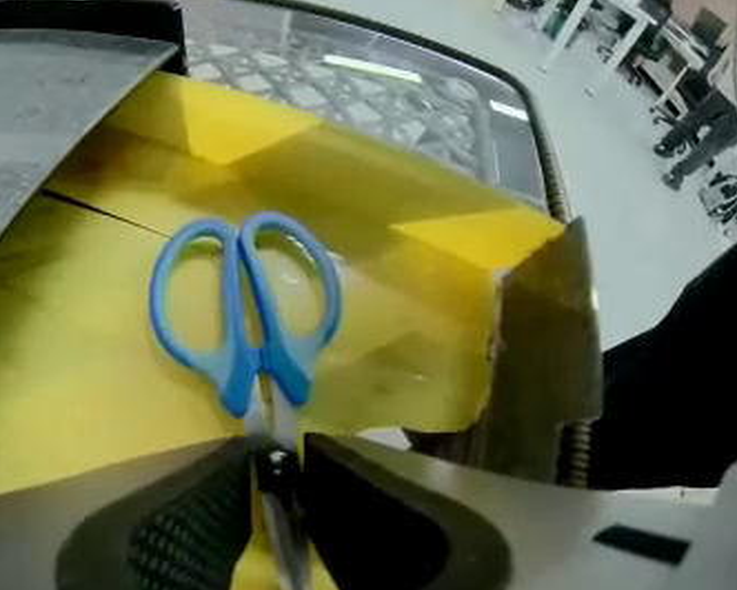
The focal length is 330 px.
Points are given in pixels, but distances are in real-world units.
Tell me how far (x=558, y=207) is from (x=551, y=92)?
2.480m

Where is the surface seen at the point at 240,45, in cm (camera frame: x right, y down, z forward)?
(-9.6, -21.2, 22.4)

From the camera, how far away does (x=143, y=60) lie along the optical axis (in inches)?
3.49

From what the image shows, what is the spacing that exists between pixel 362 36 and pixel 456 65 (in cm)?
9.1

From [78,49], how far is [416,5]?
287.5 centimetres

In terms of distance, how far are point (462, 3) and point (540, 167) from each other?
333.2 cm

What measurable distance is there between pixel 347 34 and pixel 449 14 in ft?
9.042

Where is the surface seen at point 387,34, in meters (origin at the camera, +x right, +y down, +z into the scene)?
(0.030, -0.244, 0.272)

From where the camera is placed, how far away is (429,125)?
24.5cm

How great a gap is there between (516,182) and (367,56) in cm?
16.6

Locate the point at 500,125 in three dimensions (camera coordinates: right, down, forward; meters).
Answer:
(0.119, -0.143, 0.273)

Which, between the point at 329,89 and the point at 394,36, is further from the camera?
the point at 394,36

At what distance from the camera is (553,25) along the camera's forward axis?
2.716m

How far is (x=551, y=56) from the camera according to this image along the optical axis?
2.140m

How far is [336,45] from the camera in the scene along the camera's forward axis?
25.5cm

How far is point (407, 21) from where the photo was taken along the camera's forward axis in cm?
185.6

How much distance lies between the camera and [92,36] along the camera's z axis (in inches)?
3.46

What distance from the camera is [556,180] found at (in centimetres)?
23.9

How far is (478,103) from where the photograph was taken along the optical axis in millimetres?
278
